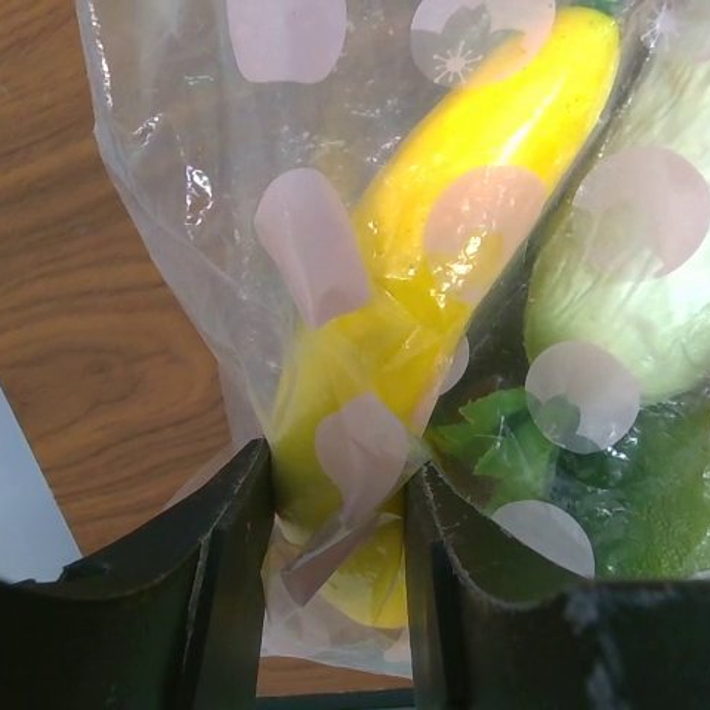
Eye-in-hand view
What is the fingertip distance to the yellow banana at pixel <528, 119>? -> 3.5 inches
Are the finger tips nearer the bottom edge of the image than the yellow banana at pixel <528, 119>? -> yes
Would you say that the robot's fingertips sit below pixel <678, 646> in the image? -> no
